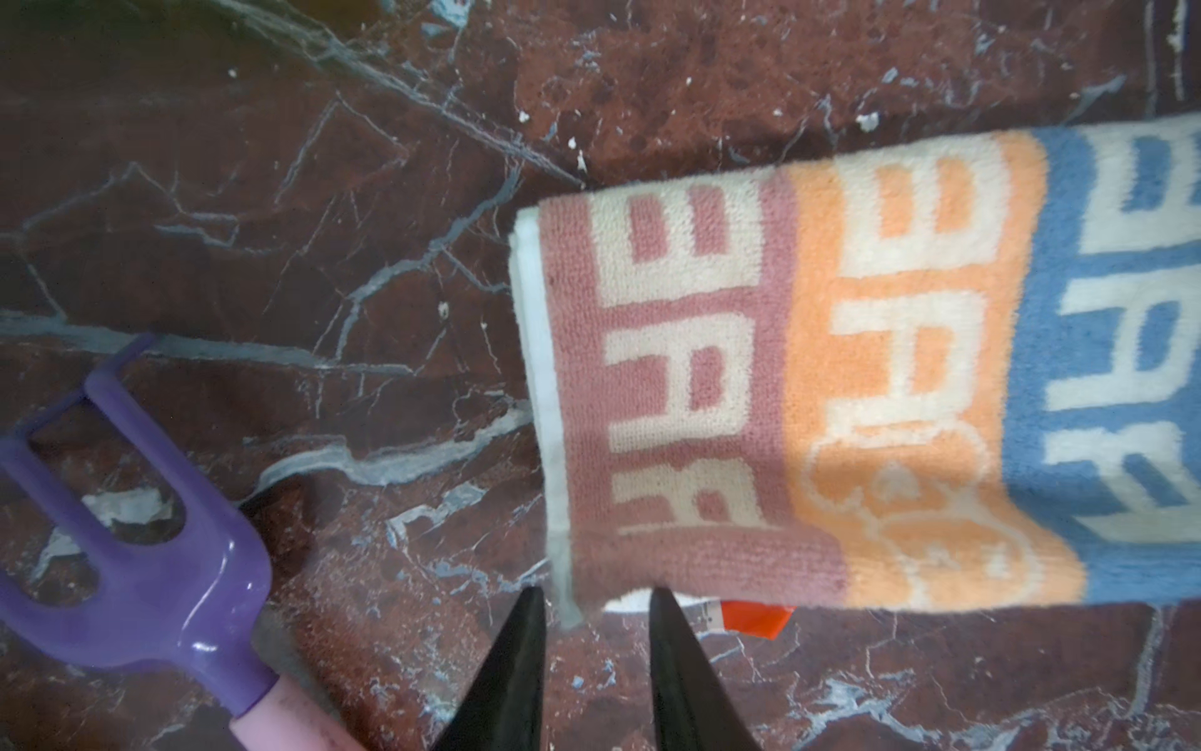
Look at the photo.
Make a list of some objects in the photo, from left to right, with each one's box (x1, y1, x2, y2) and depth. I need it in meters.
- purple toy fork: [0, 335, 362, 751], 0.124 m
- striped towel: [510, 115, 1201, 615], 0.119 m

